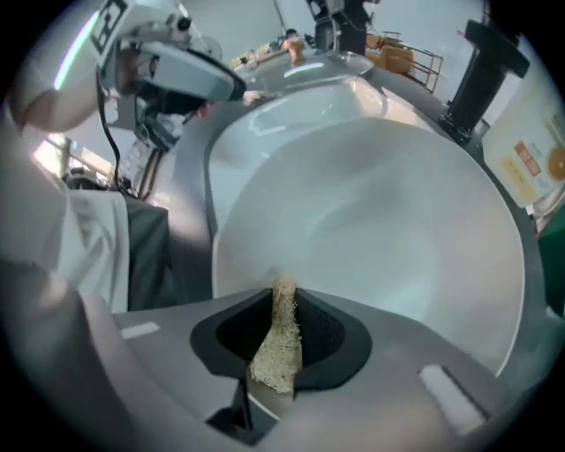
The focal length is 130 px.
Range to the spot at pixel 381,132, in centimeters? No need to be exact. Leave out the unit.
12

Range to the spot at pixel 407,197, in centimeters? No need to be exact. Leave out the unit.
14

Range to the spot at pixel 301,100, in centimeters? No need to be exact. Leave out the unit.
20

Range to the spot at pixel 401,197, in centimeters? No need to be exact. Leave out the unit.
14

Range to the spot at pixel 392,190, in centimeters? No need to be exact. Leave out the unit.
15

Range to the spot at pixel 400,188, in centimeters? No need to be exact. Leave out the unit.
14

